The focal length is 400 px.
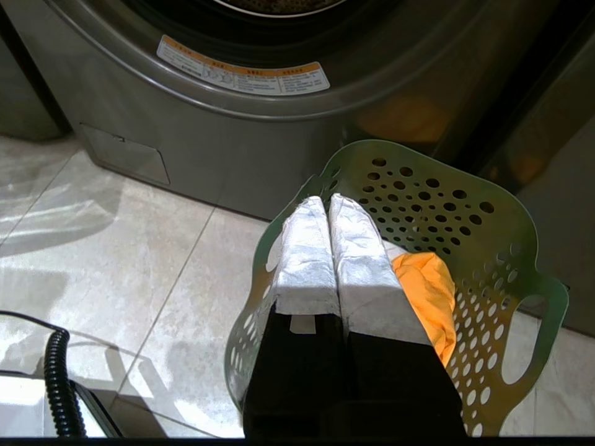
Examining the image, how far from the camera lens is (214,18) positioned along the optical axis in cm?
54.1

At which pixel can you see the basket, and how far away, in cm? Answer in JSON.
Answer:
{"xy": [453, 197], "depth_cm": 55.5}

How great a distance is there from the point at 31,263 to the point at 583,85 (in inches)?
33.74

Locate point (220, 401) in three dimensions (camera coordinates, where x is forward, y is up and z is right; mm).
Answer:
(636, -286, -124)

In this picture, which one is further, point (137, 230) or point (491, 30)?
point (137, 230)

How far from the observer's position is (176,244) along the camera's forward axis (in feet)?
2.501

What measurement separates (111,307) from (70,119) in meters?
0.341

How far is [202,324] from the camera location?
0.693 meters

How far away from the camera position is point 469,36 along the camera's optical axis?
0.392 m

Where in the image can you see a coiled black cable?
(59, 384)

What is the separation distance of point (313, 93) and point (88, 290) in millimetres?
521

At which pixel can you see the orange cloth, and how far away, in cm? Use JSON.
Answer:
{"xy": [429, 292], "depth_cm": 57.8}

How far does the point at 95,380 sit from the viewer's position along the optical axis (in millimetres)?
634

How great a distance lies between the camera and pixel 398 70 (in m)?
0.450

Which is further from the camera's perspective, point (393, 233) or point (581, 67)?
point (393, 233)

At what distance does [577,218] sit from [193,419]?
24.32 inches

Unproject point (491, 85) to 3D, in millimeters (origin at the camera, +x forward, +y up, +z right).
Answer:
(446, 153, 216)

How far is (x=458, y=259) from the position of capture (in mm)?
627

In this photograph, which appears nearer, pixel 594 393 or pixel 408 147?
pixel 408 147

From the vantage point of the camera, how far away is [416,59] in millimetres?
432
